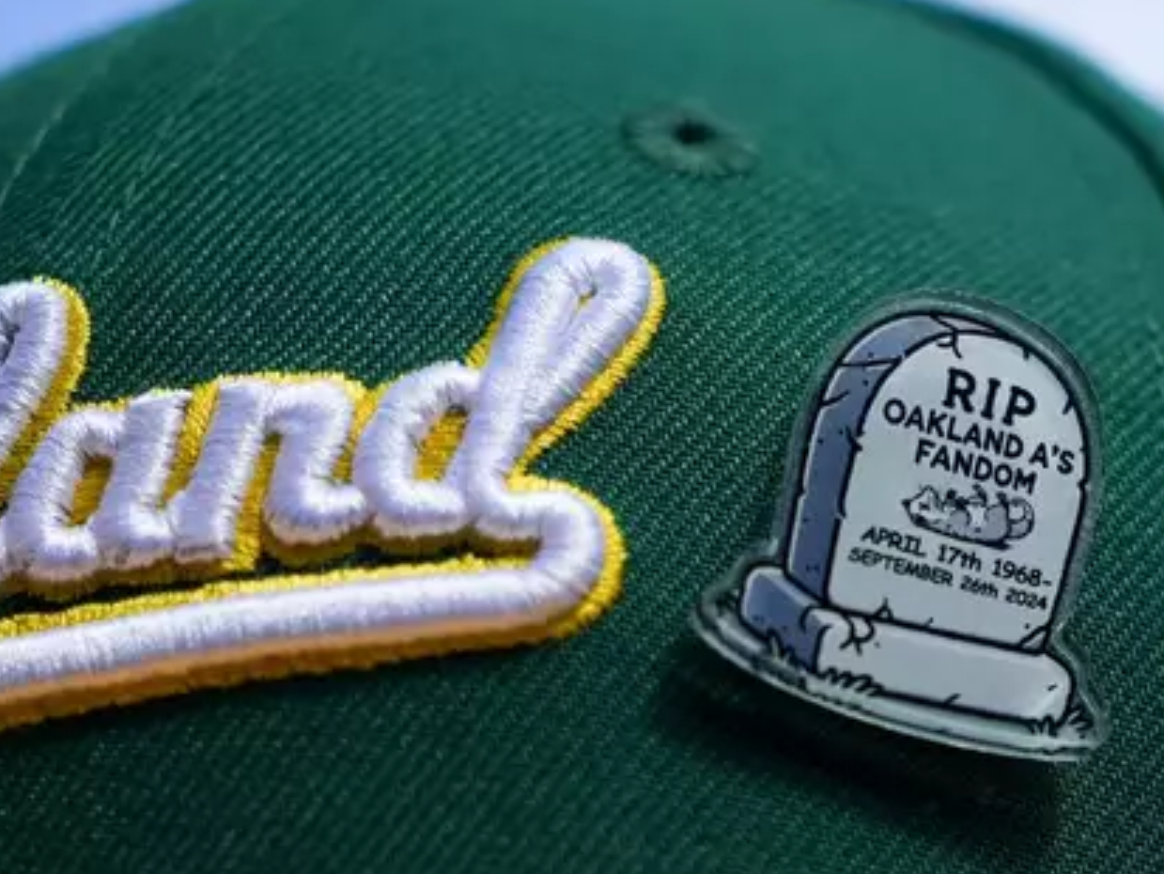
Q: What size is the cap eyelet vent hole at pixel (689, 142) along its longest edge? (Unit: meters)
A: approx. 0.011 m
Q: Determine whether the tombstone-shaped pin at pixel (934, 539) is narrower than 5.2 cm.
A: yes
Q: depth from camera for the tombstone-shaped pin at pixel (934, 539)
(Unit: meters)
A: approx. 0.263 m
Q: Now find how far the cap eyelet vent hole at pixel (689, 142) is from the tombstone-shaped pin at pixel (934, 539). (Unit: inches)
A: approx. 1.7 in
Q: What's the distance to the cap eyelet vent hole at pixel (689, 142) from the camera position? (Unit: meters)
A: approx. 0.288 m
